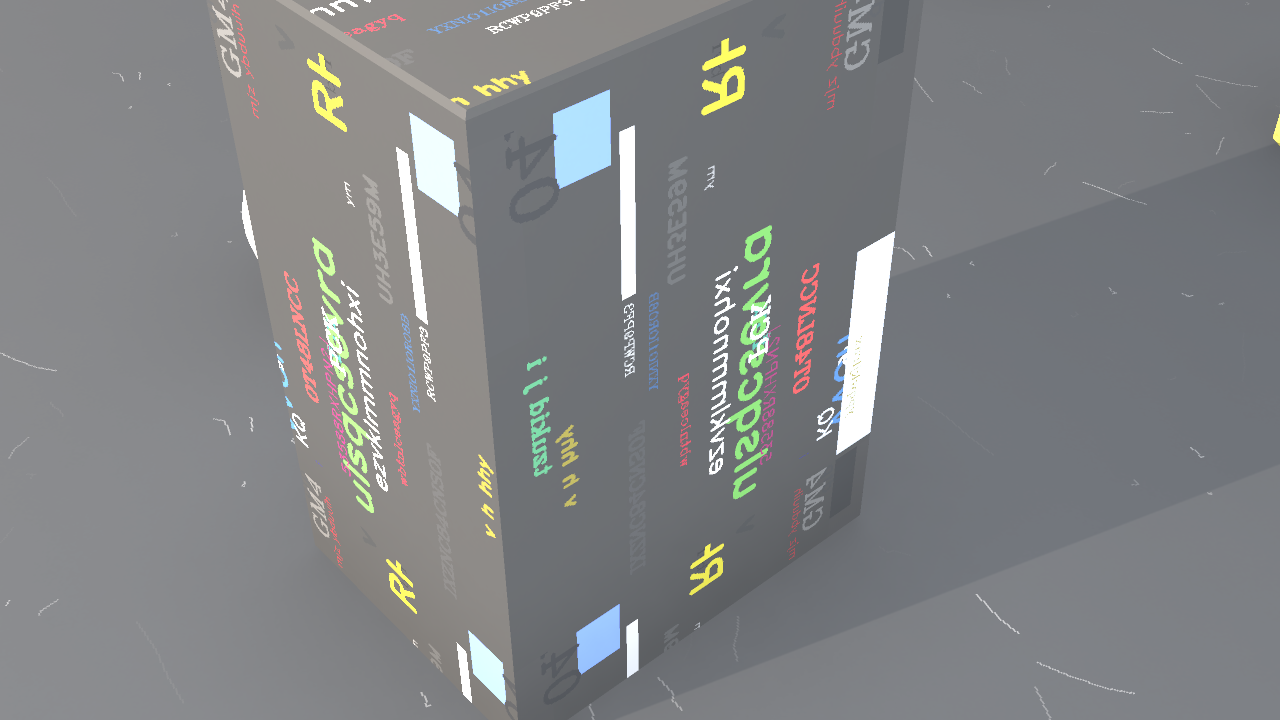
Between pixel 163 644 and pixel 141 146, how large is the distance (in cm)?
17.5

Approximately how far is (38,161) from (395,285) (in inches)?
8.87

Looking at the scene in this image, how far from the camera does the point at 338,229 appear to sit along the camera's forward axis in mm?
213

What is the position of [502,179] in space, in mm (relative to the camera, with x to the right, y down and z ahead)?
(-16, -22, 181)

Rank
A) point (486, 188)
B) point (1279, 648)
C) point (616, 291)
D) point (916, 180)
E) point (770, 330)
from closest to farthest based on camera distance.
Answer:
1. point (486, 188)
2. point (616, 291)
3. point (770, 330)
4. point (1279, 648)
5. point (916, 180)

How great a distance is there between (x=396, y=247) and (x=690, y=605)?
93 millimetres

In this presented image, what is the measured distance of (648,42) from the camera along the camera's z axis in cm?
18.7

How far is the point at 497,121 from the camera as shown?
17.6 cm

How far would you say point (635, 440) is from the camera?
22.6 cm

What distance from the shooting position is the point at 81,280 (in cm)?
35.0

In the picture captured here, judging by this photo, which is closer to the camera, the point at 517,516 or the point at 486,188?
the point at 486,188

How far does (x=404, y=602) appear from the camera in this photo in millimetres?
259

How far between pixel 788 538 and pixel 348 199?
0.109 metres

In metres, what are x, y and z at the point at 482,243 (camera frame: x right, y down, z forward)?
(-0.019, -0.014, 0.184)

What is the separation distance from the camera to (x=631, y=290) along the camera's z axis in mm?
208

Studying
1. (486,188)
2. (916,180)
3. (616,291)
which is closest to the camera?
(486,188)

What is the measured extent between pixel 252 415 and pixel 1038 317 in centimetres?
17.2

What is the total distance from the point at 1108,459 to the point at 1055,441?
1.1cm

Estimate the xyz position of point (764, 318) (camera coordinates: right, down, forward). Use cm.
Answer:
(1.9, -0.6, 23.4)

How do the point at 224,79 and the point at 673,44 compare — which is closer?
the point at 673,44

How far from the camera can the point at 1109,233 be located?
1.193 ft

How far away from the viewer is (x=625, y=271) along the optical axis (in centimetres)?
20.5

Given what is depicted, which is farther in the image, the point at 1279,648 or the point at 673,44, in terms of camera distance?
the point at 1279,648
